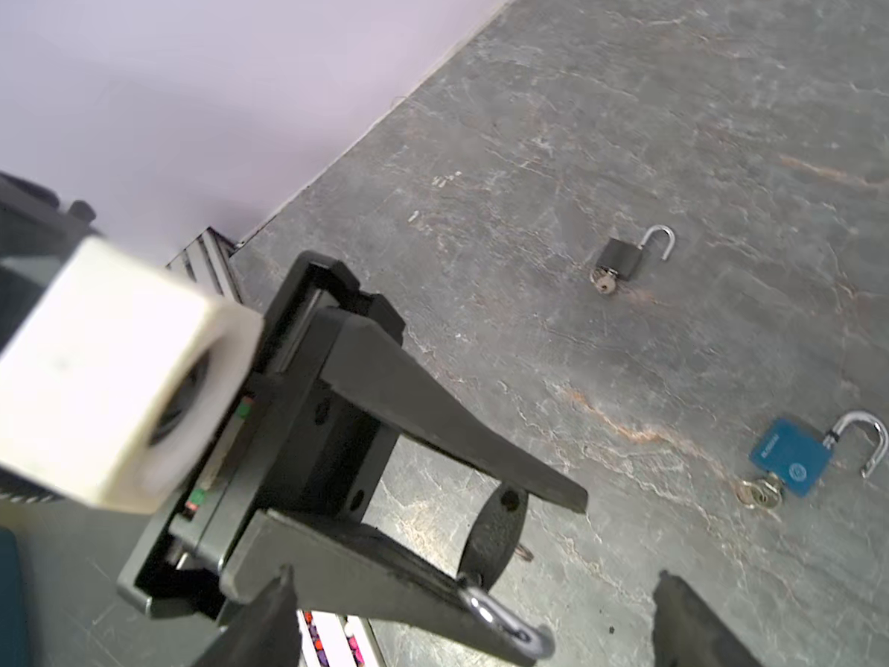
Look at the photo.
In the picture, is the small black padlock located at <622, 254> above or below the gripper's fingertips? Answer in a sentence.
The small black padlock located at <622, 254> appears above the gripper's fingertips in the picture.
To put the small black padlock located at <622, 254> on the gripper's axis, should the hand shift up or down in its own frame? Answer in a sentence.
In gripper coordinates, the vertical direction toward the small black padlock located at <622, 254> is down.
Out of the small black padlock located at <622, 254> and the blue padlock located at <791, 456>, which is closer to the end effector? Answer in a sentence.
Relative to the fingertips, the closer of the small black padlock located at <622, 254> and the blue padlock located at <791, 456> is the blue padlock.
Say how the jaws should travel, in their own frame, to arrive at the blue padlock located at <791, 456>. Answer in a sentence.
Using the gripper's own axes, the move from the fingertips to the blue padlock located at <791, 456> is 21.8 cm to the right, 14.4 cm down and 20.2 cm forward.
